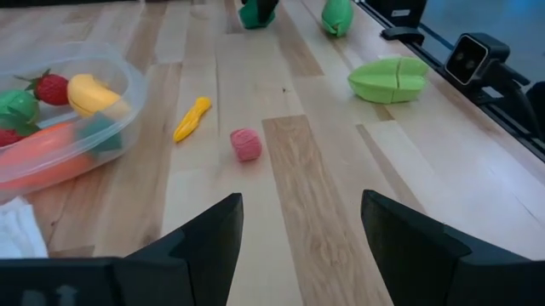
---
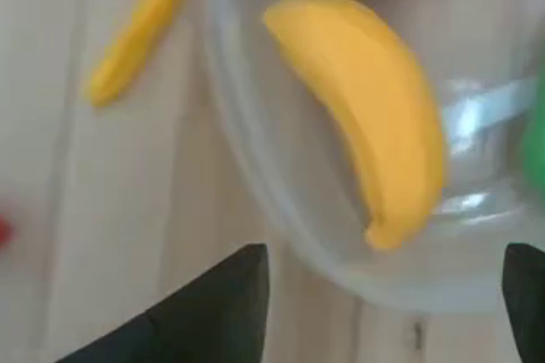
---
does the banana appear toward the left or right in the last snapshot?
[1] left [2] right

[2] right

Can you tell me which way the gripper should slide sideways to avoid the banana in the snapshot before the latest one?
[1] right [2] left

[1] right

